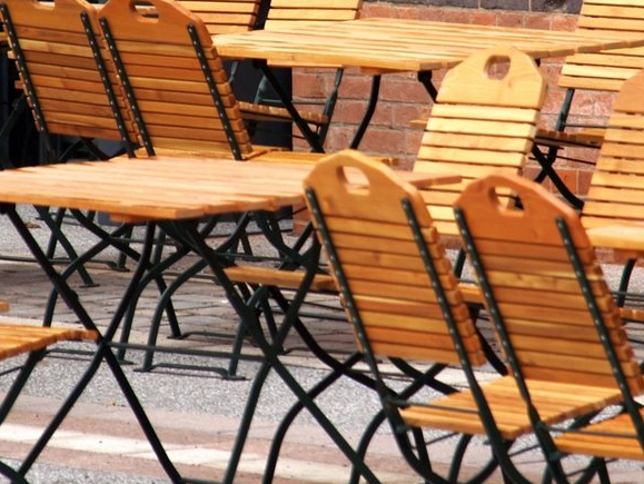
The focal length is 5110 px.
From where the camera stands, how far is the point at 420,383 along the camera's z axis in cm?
1291

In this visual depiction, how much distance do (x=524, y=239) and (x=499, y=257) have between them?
0.13m

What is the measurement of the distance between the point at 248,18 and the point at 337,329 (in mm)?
3164

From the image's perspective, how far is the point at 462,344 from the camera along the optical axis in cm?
1023

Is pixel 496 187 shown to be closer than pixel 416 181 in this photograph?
Yes

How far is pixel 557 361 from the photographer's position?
9930 millimetres

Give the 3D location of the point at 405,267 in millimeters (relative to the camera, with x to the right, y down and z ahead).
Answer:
(168, 52, 10313)

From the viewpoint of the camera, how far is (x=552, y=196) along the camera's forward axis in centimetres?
970

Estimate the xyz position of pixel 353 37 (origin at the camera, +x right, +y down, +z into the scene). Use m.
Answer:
(0.11, -0.72, 18.01)

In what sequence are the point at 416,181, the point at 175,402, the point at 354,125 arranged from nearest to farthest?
the point at 416,181, the point at 175,402, the point at 354,125

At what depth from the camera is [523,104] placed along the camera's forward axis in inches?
564

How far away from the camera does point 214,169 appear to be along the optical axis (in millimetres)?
13345

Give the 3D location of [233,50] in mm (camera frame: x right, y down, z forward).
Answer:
(-293, -630, 16848)

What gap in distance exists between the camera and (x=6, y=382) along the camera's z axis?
1620 cm

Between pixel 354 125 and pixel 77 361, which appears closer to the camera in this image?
pixel 77 361

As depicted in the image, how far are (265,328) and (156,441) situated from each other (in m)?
5.03

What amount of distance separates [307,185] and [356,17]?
989 cm

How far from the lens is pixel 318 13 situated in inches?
809

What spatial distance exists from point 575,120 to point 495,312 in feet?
36.3

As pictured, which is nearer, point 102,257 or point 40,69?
point 40,69

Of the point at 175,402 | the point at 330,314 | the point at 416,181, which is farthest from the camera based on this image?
the point at 330,314

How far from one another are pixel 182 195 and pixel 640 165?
272 centimetres

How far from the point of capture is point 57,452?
14094 millimetres
